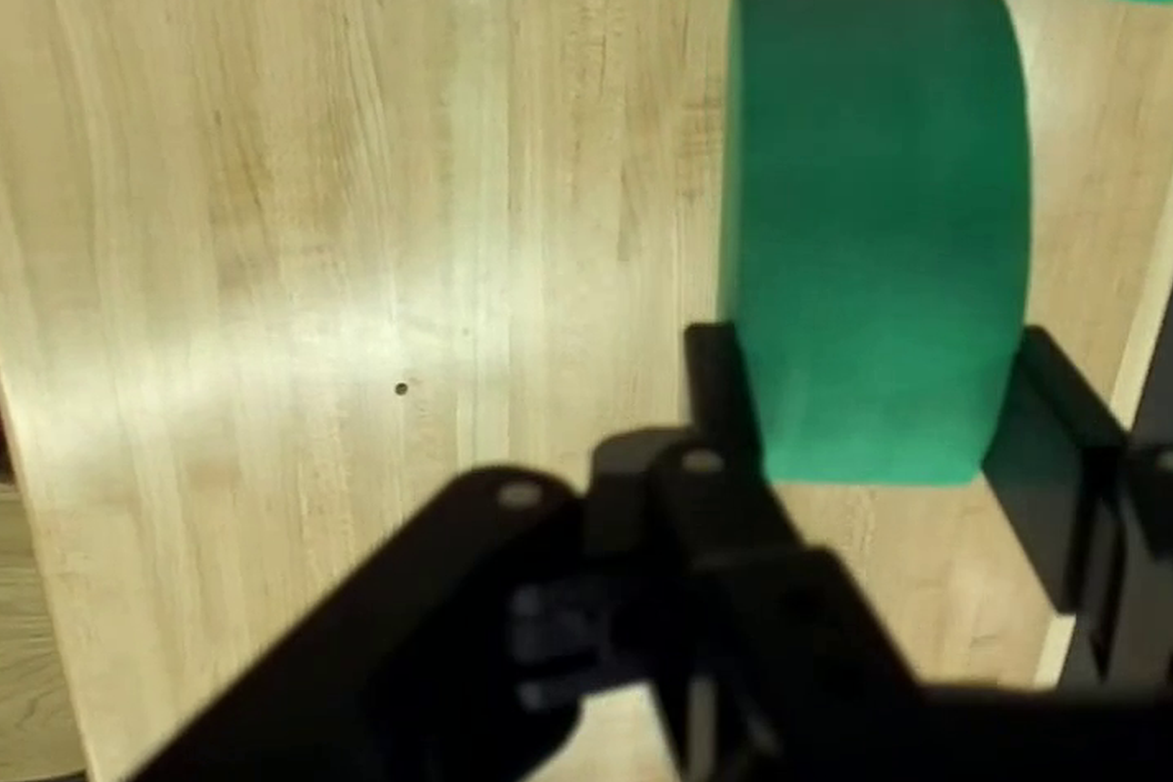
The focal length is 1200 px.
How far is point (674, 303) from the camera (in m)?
0.622
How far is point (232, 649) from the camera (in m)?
0.663
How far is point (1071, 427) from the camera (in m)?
0.140
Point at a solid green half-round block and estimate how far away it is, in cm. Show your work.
Location: (878, 91)
Edges: (723, 223), (1028, 231)
Size in pixels = √((1028 − 723)² + (231 − 223)²) = 305 px
Actual size ≈ 3.9 cm
Distance from the camera = focal length × actual size ÷ size in pixels = 1200 × 3.9 ÷ 305 = 15.3 cm
